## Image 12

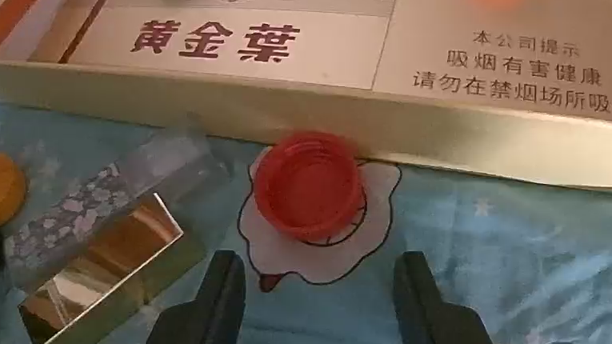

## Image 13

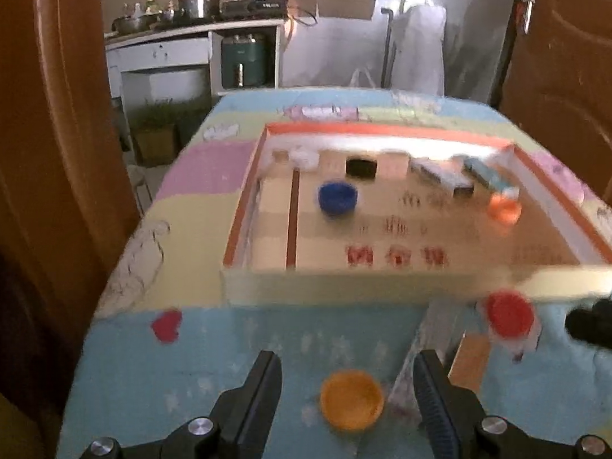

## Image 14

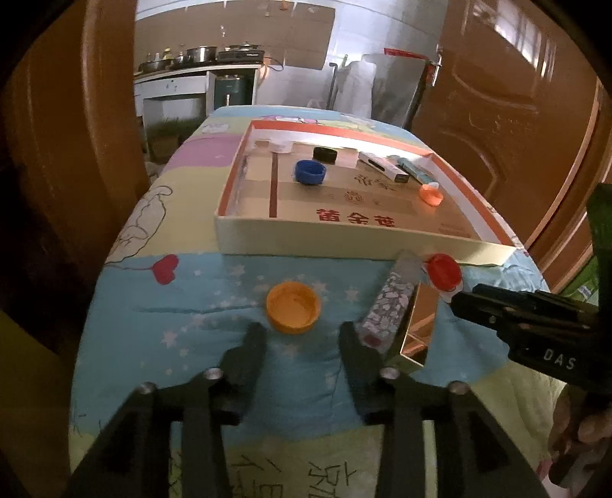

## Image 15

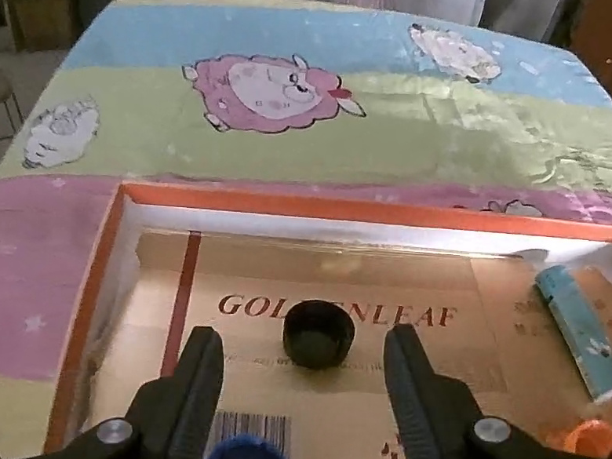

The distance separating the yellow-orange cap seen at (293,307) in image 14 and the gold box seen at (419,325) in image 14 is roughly 7.6 cm.
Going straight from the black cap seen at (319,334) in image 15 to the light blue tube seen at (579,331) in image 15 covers 13.6 cm.
